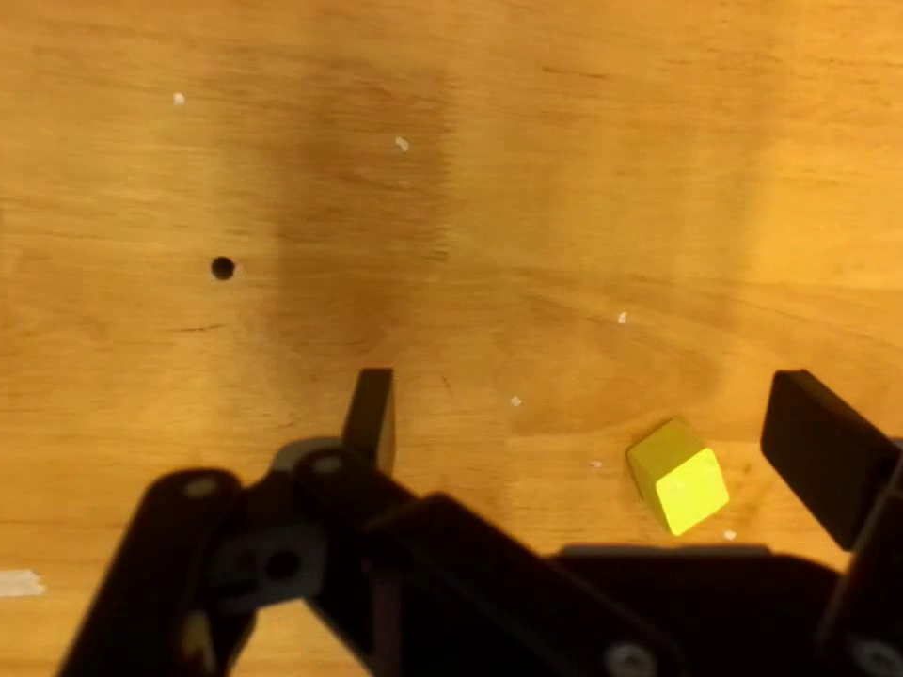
Can you tell how far the yellow block is from the camera?

30.3 centimetres

how wide would u say the yellow block is

3.6 centimetres

